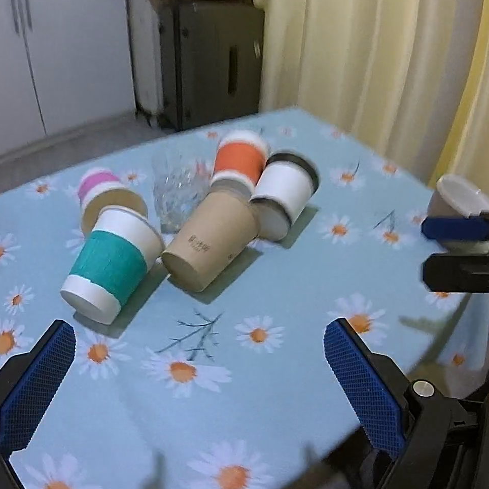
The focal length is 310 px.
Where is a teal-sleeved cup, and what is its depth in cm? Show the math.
Location: (123, 245)
Opposite edges: (84, 245), (138, 284)
Size in pixels = sqrt((138 - 84)^2 + (284 - 245)^2) = 67 px
True size: about 5.9 cm
Depth = focal length * true size / size in pixels = 310 * 5.9 / 67 = 27.3 cm
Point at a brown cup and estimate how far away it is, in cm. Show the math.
Location: (221, 224)
Opposite edges: (172, 275), (246, 200)
Size in pixels = sqrt((246 - 172)^2 + (275 - 200)^2) = 105 px
True size: about 10.1 cm
Depth = focal length * true size / size in pixels = 310 * 10.1 / 105 = 29.8 cm
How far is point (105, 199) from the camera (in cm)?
30.7
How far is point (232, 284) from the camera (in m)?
0.31
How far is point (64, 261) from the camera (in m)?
0.33
